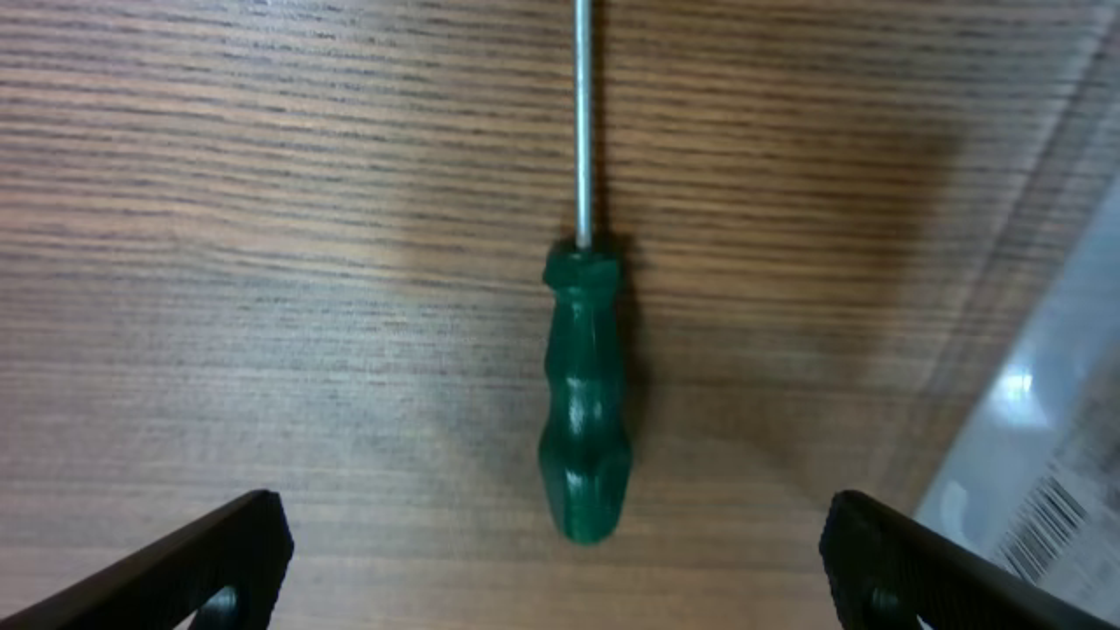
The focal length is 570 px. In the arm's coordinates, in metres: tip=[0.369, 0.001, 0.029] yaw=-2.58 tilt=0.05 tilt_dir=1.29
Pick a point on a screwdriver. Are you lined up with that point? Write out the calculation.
Screwdriver: pixel (585, 455)
Going straight down, the gripper lands at: (563, 422)
Gap right in the image ≈ 0.005 m
Gap up in the image ≈ -0.008 m
Image right, in the arm's axes = (cos(yaw), sin(yaw)) = (cos(-2.58), sin(-2.58)) = (-0.846, -0.533)
Image up, in the arm's axes = (-sin(yaw), cos(yaw)) = (0.533, -0.846)
Move = gap right * image right + gap up * image up = 0.005 * (-0.846, -0.533) + (-0.008) * (0.533, -0.846) = (-0.008, 0.004) m
Goal = tip + move = (0.369, 0.001) + (-0.008, 0.004) = (0.361, 0.005) m
Length of the move = sqrt((-0.008)^2 + 0.004^2) = 0.009 m
Lined up (within 0.02 m)? 0.009 < 0.02, so yes
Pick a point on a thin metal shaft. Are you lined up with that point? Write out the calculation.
Thin metal shaft: pixel (585, 163)
Going straight down, the gripper lands at: (563, 422)
Gap right in the image ≈ 0.003 m
Gap up in the image ≈ 0.050 m
Image right, in the arm's axes = (cos(yaw), sin(yaw)) = (cos(-2.58), sin(-2.58)) = (-0.846, -0.533)
Image up, in the arm's axes = (-sin(yaw), cos(yaw)) = (0.533, -0.846)
Move = gap right * image right + gap up * image up = 0.003 * (-0.846, -0.533) + 0.050 * (0.533, -0.846) = (0.024, -0.044) m
Goal = tip + move = (0.369, 0.001) + (0.024, -0.044) = (0.393, -0.043) m
Length of the move = sqrt(0.024^2 + (-0.044)^2) = 0.050 m
Lined up (within 0.02 m)? 0.050 >= 0.02, so no
